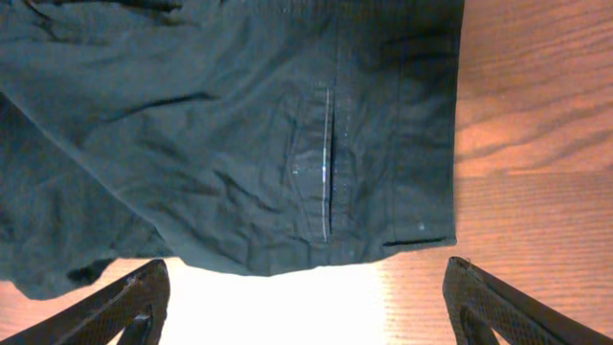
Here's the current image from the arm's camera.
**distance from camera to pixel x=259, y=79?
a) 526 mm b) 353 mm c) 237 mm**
c

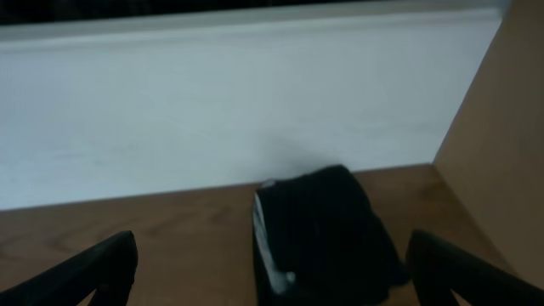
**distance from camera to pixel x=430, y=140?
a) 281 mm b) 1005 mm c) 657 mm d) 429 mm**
c

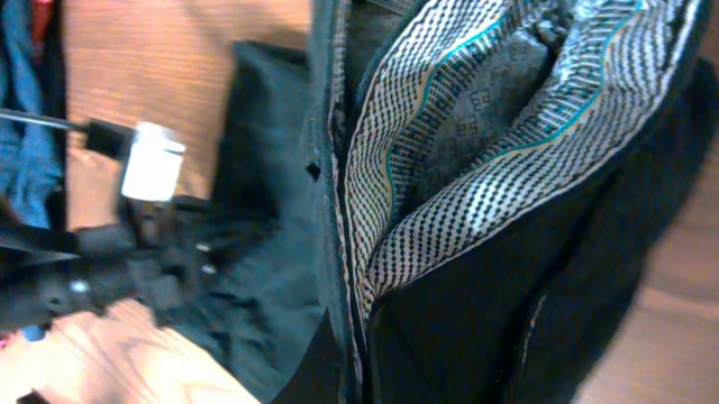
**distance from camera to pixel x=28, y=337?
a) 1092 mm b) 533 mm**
b

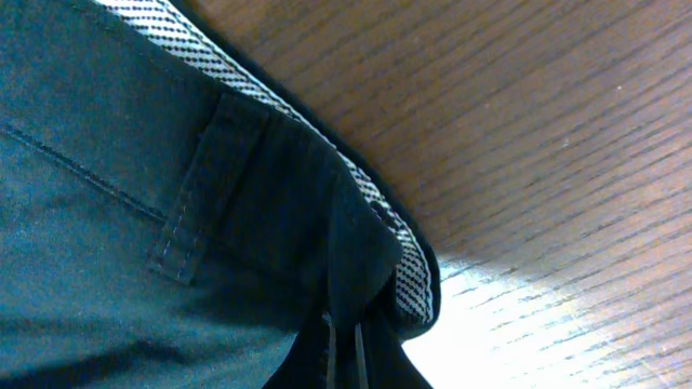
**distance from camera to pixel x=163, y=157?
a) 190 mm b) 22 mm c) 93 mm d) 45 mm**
c

